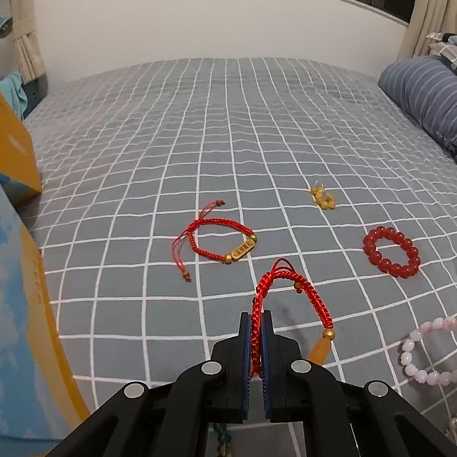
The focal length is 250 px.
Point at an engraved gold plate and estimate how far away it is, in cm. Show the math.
Location: (250, 244)
Opposite edges: (232, 258), (254, 240)
Span in the image = sqrt((254 - 232)^2 + (258 - 240)^2) = 28 px
Physical span ≈ 2.8 cm
Distance from the camera = focal length * physical span / span in the image = 250 * 2.8 / 28 = 25.0 cm
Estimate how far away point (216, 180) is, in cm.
31.0
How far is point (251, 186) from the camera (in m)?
0.307
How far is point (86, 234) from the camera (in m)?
0.233
